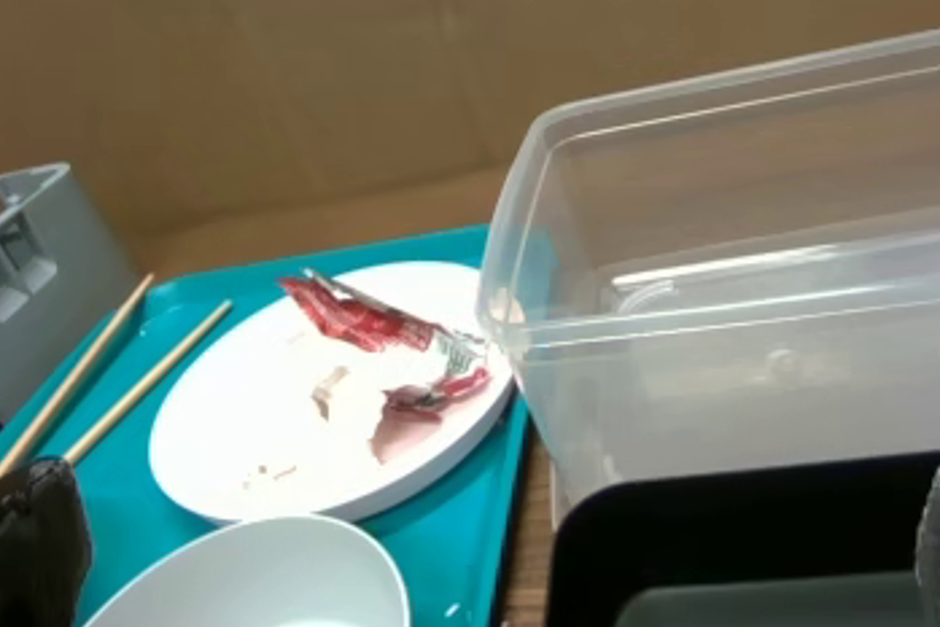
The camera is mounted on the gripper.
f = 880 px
Operator: Out of the plate at (216, 421) and the bowl at (276, 596), which is closer to the end effector?
Robot: bowl
Operator: lateral/vertical alignment correction for the teal tray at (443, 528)
(Unit: cm) Round it. Positive means right and up.
Robot: [-2, -19]
Operator: How far away along the pointing direction is the teal tray from the gripper fingertips? (Unit: cm) Round it.
Robot: 18
